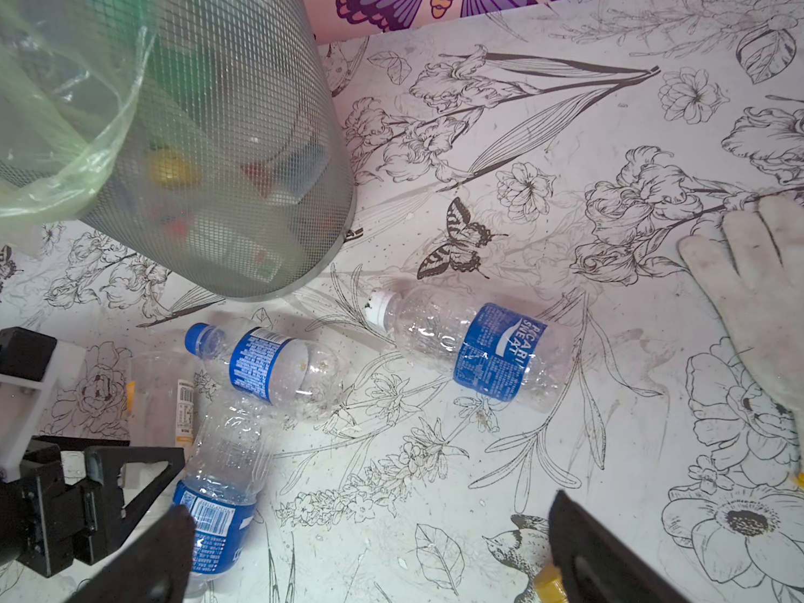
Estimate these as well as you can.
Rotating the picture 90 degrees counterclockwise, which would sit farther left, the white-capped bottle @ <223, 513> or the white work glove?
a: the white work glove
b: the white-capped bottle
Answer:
a
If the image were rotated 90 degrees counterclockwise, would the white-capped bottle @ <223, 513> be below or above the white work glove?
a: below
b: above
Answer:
a
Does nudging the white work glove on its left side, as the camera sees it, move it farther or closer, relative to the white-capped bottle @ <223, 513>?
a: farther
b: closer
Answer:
a
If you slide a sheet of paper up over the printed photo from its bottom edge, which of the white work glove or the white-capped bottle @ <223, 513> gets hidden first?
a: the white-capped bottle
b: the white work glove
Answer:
a
